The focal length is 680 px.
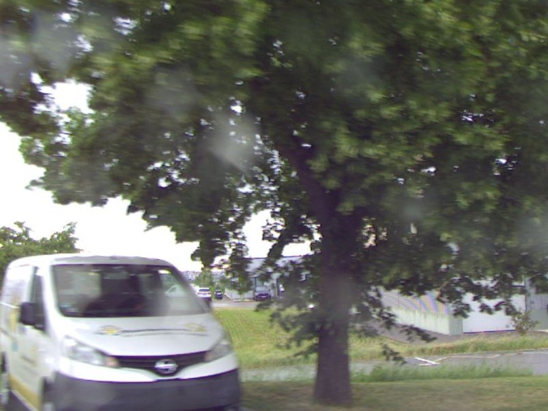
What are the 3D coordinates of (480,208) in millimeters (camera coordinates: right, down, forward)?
(1927, 38, 6459)

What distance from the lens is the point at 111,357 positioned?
5.43m

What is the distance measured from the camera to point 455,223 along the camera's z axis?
19.9 feet

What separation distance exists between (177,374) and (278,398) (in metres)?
2.78

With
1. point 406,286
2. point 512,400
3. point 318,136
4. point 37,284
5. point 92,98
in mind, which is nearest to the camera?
point 92,98

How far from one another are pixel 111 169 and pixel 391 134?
286 centimetres

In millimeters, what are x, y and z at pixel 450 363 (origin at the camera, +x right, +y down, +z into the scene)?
(3240, 2804, 12368)

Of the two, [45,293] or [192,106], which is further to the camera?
[45,293]

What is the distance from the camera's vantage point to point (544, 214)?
642 centimetres

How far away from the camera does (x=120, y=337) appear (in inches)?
217

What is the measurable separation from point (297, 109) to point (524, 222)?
2526mm

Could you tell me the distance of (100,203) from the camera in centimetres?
661

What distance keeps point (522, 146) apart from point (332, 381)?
3.35m

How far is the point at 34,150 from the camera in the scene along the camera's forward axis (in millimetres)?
9301

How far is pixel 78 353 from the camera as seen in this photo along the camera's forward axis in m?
5.61

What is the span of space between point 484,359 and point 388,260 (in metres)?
6.85

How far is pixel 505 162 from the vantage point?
790 centimetres

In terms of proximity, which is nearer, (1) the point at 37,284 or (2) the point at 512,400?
(1) the point at 37,284

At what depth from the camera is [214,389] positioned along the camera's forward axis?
5666 millimetres

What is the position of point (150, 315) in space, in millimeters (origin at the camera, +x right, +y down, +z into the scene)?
(-1124, 956, 6034)

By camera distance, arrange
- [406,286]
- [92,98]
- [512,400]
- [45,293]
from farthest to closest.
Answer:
[406,286]
[512,400]
[45,293]
[92,98]

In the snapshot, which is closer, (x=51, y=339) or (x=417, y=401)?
(x=51, y=339)

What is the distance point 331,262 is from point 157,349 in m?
2.98
